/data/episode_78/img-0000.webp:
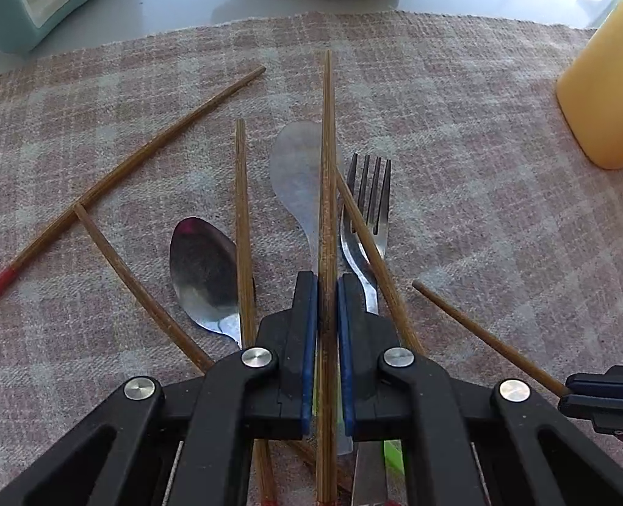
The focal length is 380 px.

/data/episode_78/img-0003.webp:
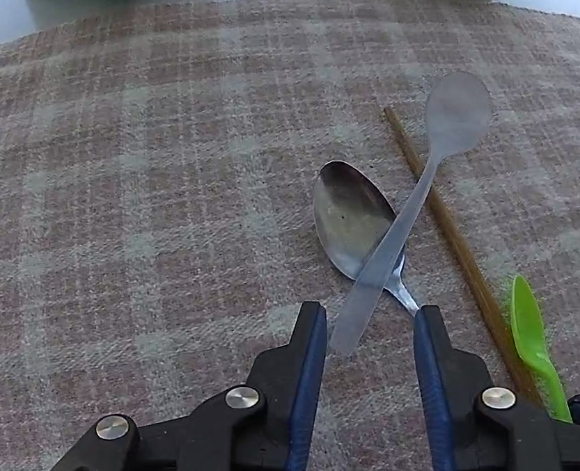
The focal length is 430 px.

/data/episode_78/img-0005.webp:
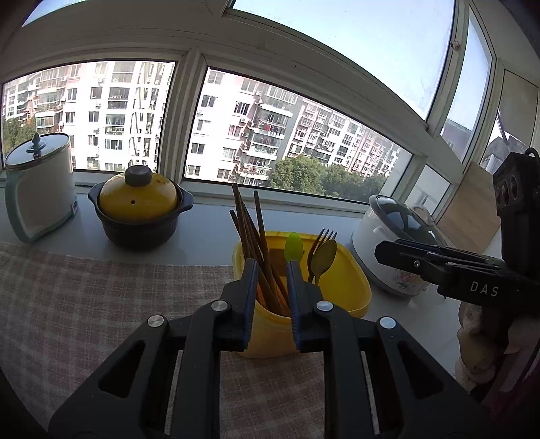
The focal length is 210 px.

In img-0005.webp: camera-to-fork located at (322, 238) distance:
254 millimeters
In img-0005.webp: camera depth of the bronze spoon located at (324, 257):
250 millimeters
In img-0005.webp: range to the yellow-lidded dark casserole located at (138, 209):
263 millimeters
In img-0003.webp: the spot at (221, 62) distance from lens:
203 millimeters
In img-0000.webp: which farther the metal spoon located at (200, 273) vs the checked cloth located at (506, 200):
The checked cloth
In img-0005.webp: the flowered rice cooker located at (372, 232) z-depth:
411 millimeters
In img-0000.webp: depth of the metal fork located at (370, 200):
185 millimeters
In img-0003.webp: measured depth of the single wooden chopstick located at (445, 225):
177 millimeters
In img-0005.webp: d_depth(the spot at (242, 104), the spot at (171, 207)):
122 millimeters
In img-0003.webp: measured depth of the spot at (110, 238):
160 millimeters
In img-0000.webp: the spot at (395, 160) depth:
196 millimeters
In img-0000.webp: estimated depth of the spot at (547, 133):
230 millimeters
